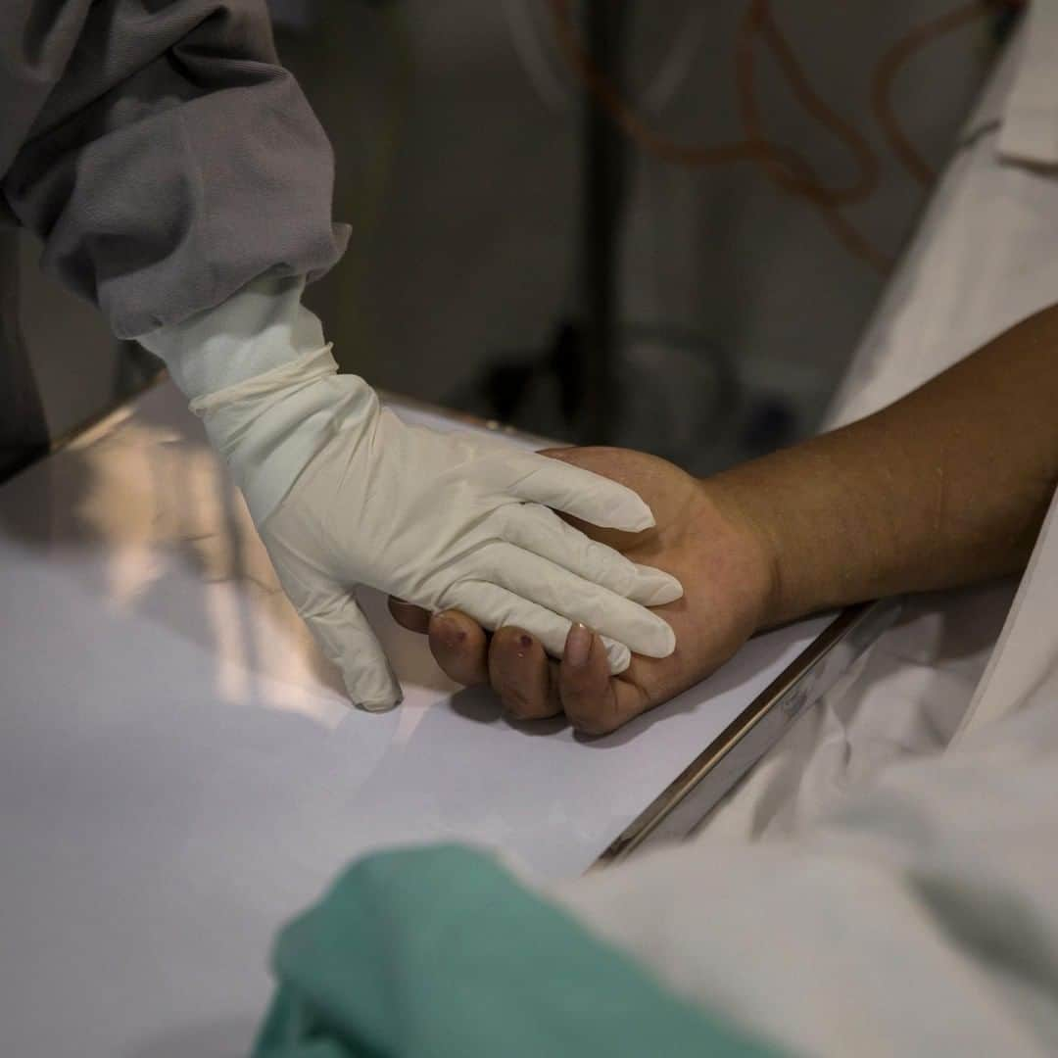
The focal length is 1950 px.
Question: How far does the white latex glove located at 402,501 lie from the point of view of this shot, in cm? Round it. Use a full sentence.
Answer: The camera is separated from the white latex glove located at 402,501 by 73cm.

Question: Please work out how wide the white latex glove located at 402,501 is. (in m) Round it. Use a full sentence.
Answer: Edge to edge, the white latex glove located at 402,501 spans 0.09m.

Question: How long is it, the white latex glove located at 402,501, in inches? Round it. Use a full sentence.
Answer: The longest visible dimension of the white latex glove located at 402,501 is 9in.

